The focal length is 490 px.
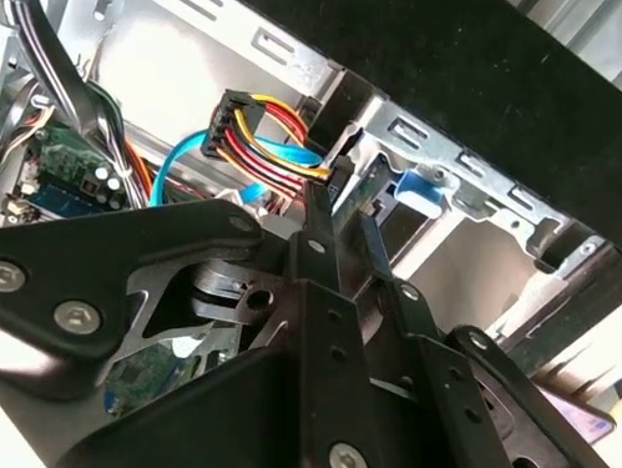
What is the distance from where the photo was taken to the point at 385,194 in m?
0.18

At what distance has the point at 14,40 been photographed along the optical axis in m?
0.15

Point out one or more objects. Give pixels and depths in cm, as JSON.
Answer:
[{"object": "black linkage", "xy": [323, 371], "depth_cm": 7.8}]

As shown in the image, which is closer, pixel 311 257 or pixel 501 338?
pixel 311 257

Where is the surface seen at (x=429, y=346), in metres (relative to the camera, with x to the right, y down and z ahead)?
(0.024, 0.023, 0.101)

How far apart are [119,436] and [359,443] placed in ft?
0.11

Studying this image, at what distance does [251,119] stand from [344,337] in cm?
10.4

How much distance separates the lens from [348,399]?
75mm

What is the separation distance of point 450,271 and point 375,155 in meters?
0.12

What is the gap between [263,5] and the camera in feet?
0.42

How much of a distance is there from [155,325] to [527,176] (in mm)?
116

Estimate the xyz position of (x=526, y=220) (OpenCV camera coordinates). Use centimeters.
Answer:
(7.7, -0.5, 17.7)

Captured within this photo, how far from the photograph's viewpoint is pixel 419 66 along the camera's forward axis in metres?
0.14

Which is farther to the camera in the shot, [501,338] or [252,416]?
[501,338]

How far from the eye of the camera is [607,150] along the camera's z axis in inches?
5.84

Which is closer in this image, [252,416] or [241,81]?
[252,416]

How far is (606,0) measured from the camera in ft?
0.93

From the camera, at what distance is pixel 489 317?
230 millimetres
